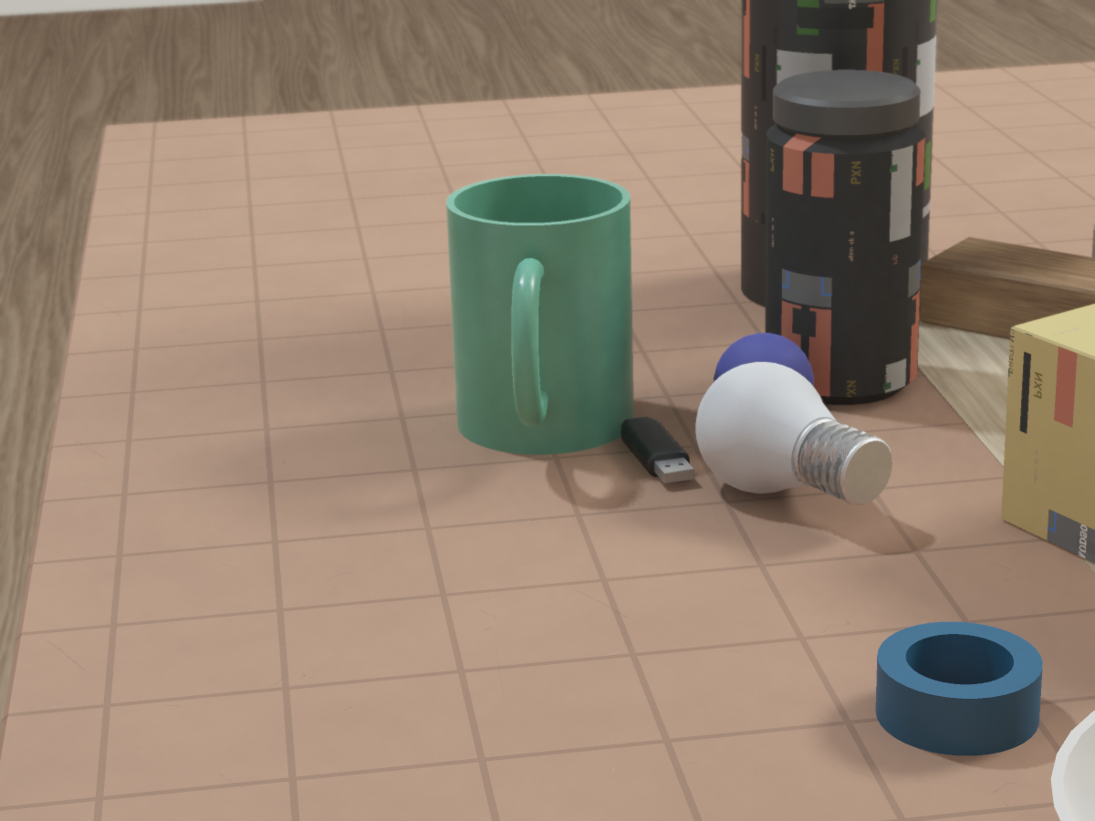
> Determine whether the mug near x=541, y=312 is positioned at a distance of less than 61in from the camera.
Yep
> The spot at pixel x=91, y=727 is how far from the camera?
About 26.5in
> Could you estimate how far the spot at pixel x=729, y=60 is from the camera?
About 173.8in
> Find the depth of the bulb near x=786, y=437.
About 31.0in
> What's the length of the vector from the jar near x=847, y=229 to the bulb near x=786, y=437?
About 4.7in
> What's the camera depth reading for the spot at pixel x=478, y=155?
About 50.8in
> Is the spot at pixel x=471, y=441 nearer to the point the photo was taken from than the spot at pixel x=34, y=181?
Yep
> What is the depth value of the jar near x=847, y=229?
About 34.2in
